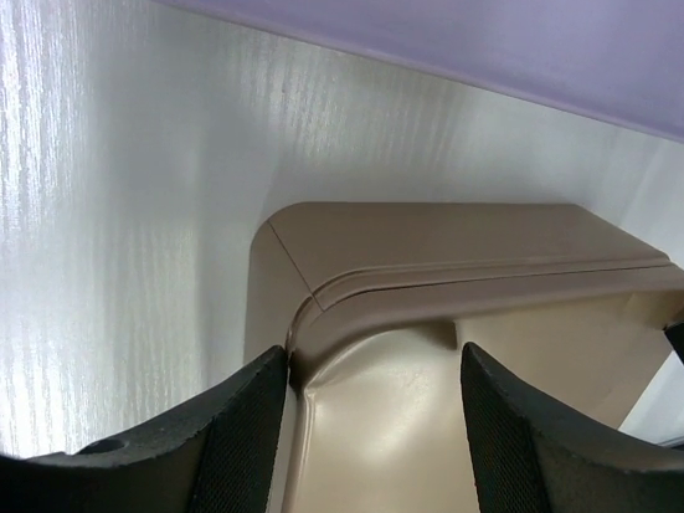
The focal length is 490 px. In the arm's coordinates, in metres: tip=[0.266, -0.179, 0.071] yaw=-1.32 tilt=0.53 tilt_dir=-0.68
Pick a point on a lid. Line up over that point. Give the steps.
Lid: pixel (661, 63)
Where the gripper would land: (369, 354)
Offset right in the image ≈ 0.174 m
Offset up in the image ≈ 0.065 m
Image right, in the arm's axes = (cos(yaw), sin(yaw)) = (cos(-1.32), sin(-1.32)) = (0.248, -0.969)
Image up, in the arm's axes = (-sin(yaw), cos(yaw)) = (0.969, 0.248)
Move = offset right * image right + offset up * image up = 0.174 * (0.248, -0.969) + 0.065 * (0.969, 0.248) = (0.106, -0.152) m
Goal = tip + move = (0.266, -0.179) + (0.106, -0.152) = (0.372, -0.331) m
Length of the move = sqrt(0.106^2 + (-0.152)^2) = 0.185 m
Lined up before the move (within 0.02 m)? 0.185 >= 0.02, so no
